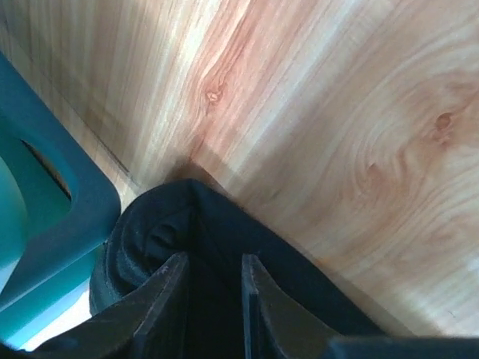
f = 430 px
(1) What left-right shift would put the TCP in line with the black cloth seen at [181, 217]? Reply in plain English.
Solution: 12 mm to the left to line up with the black cloth seen at [181, 217].
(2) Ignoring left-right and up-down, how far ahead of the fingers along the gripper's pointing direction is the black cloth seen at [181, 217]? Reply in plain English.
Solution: Around 16 mm to go.
